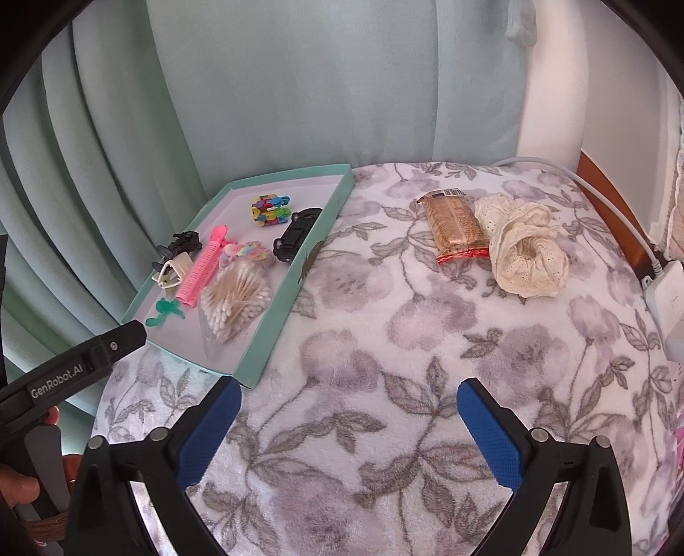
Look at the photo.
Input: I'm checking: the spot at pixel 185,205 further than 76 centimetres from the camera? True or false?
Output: false
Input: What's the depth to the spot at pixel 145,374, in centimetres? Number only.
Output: 22
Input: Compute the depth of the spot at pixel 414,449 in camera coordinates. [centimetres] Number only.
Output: 14
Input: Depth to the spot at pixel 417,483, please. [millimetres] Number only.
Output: 125
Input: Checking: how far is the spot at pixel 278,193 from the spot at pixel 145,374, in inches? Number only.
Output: 12
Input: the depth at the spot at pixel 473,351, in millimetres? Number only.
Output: 167
